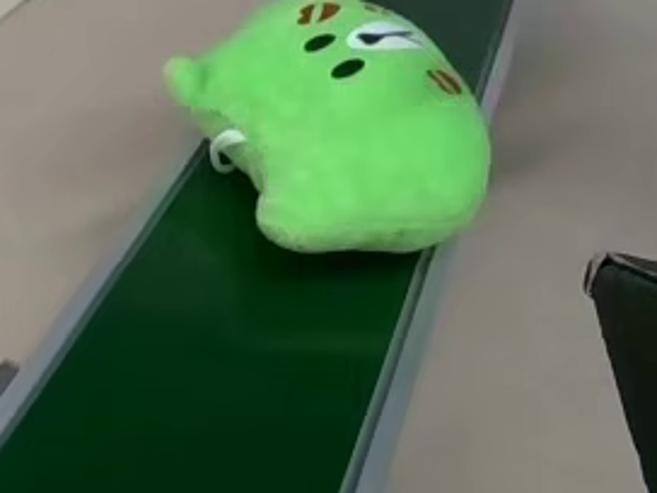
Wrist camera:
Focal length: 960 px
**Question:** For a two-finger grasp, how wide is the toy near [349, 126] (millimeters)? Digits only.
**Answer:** 64

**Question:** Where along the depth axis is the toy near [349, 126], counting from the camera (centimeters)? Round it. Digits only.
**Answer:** 25

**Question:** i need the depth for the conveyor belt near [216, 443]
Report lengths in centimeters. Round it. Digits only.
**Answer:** 20

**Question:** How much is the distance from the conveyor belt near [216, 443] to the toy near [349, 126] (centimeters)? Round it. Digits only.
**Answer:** 9

